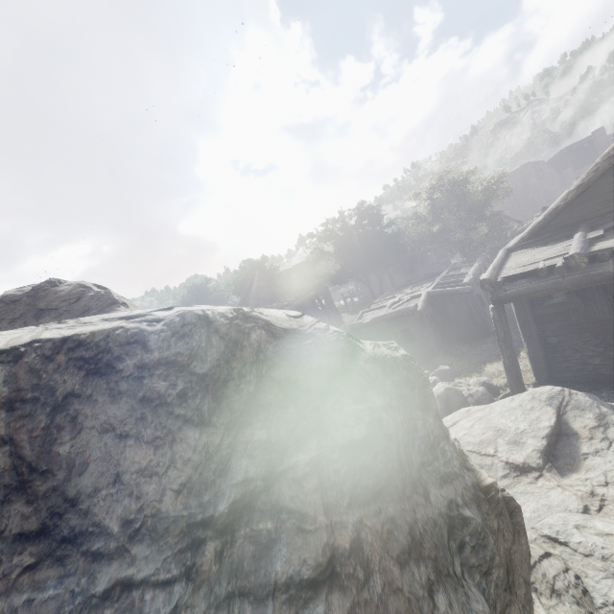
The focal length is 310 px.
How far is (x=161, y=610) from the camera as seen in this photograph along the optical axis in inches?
35.9

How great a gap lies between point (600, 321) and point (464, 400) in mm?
4656

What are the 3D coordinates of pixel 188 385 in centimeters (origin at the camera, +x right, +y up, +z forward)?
(-49, -32, 127)

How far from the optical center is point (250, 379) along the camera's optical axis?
1.43 meters

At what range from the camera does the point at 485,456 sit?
6.39 m

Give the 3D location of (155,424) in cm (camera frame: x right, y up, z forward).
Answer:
(-58, -45, 118)

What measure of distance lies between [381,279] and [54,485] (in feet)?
115

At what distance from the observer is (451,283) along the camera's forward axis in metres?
19.5

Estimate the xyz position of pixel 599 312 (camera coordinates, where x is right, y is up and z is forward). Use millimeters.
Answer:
(8884, -160, 9336)

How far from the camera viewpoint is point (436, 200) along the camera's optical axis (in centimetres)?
2739

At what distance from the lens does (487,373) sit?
13.0m

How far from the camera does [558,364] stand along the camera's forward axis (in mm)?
10594

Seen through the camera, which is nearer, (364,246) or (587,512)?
(587,512)

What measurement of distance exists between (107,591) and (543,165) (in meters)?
75.1

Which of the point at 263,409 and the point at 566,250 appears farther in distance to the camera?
the point at 566,250

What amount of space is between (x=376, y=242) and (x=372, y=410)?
1365 inches

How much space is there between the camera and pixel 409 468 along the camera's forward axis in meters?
1.59

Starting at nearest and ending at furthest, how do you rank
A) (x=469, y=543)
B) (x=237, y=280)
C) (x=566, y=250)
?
(x=469, y=543), (x=566, y=250), (x=237, y=280)

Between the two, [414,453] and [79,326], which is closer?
[79,326]

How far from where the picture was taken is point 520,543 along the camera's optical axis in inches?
80.9

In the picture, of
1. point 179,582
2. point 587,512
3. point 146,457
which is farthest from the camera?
point 587,512

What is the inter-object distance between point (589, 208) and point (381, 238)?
84.7 ft

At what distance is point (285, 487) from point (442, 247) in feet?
96.6
